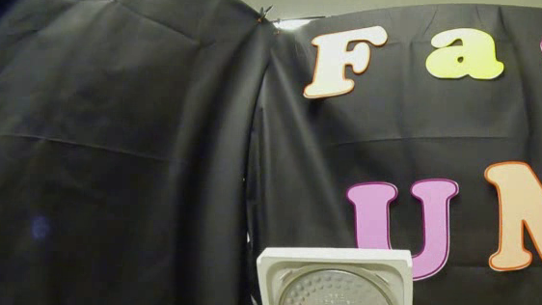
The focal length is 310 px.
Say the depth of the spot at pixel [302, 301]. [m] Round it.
0.41 m
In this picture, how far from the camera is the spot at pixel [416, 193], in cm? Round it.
69 cm
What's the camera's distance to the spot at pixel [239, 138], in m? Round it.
0.93 m
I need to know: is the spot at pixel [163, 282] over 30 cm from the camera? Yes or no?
yes
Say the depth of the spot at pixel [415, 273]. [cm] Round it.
63 cm
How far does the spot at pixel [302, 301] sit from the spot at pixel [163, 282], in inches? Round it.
15 in
